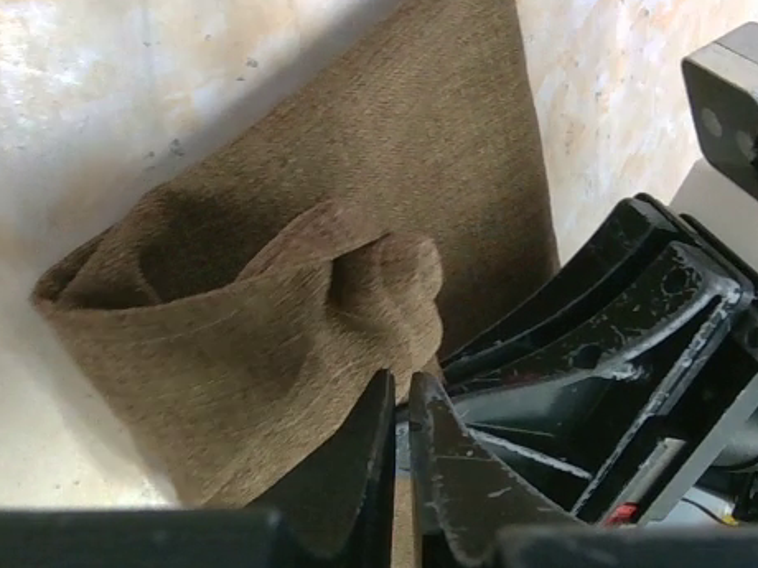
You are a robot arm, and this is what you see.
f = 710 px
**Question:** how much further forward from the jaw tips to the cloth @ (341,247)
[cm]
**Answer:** About 2.3 cm

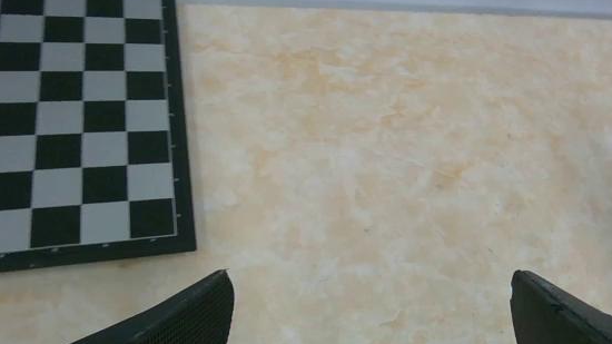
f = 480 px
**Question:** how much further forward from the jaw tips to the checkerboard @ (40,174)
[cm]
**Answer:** About 20.3 cm

